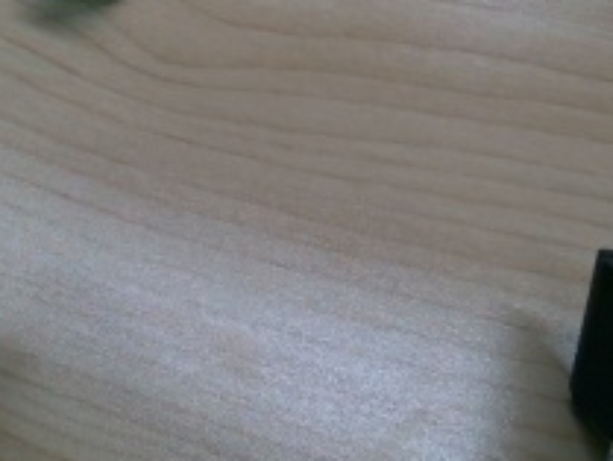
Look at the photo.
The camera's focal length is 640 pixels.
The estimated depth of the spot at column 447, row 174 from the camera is 12 cm.
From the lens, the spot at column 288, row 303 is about 10 cm away.
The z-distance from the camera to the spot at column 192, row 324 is 10 cm.
